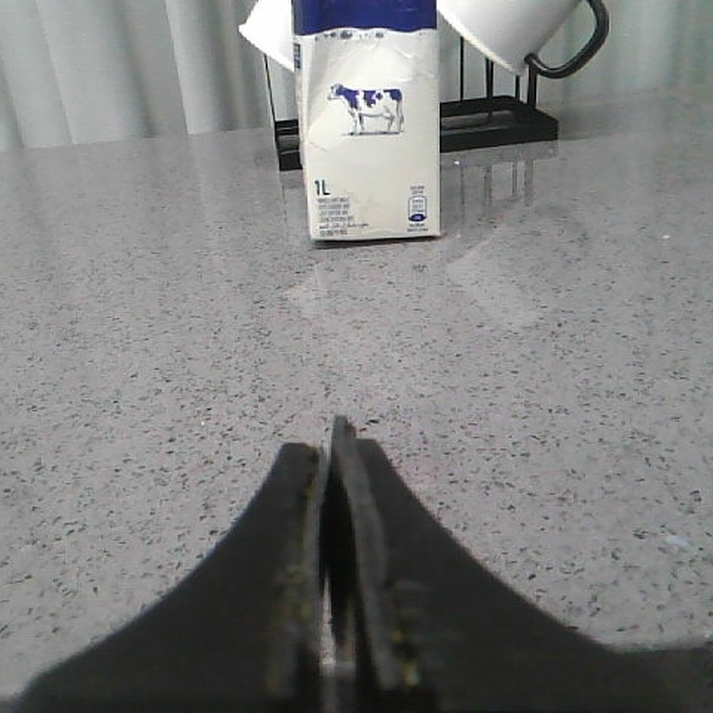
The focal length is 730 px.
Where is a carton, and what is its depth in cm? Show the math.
Position in the image: (364, 52)
Endpoints: (299, 120), (438, 120)
Size in the image = 438 − 299 = 139 px
Actual size ≈ 7.4 cm
Depth = focal length × actual size ÷ size in the image = 730 × 7.4 ÷ 139 = 38.9 cm
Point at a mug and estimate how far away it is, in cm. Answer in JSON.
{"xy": [507, 30], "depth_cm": 53.3}
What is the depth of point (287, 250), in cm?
42.7
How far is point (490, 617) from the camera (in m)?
0.068
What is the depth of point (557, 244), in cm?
39.3
